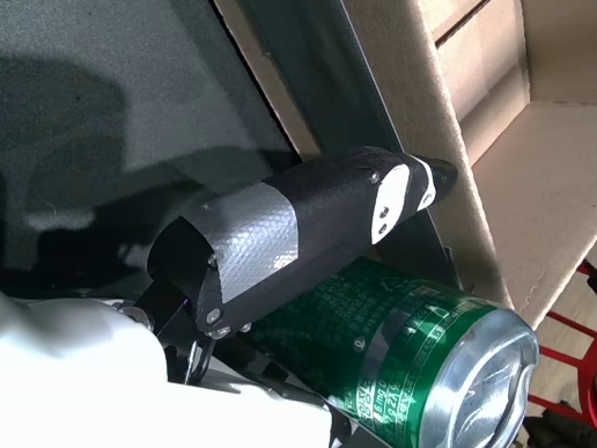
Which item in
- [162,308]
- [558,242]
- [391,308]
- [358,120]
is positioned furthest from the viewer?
[558,242]

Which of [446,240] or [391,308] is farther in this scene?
[446,240]

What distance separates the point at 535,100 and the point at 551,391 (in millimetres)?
2783

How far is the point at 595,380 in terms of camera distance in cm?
152.1

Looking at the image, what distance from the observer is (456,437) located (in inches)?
4.59

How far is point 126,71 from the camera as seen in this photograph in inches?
6.77

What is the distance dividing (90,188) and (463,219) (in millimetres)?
145

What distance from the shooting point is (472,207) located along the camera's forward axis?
171 mm

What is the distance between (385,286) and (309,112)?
89mm

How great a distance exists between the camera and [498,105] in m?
0.311

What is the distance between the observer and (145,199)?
0.612 feet

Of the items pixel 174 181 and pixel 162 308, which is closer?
pixel 162 308

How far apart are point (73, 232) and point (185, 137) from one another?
60 millimetres

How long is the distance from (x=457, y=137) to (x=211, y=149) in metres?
0.104

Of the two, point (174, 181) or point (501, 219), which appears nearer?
point (174, 181)

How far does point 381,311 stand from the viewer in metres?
0.130

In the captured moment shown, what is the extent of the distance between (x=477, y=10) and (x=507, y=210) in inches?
4.59

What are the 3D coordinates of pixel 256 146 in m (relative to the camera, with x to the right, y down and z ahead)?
(-0.020, -0.037, 0.217)

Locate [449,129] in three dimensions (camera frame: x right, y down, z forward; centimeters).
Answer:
(4.9, -3.1, 15.0)

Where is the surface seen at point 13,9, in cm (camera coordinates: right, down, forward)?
(-9.3, -7.0, 14.5)

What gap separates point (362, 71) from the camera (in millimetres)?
156

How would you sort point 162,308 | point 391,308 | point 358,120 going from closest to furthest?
point 162,308 < point 391,308 < point 358,120

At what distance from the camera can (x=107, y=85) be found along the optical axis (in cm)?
16.8
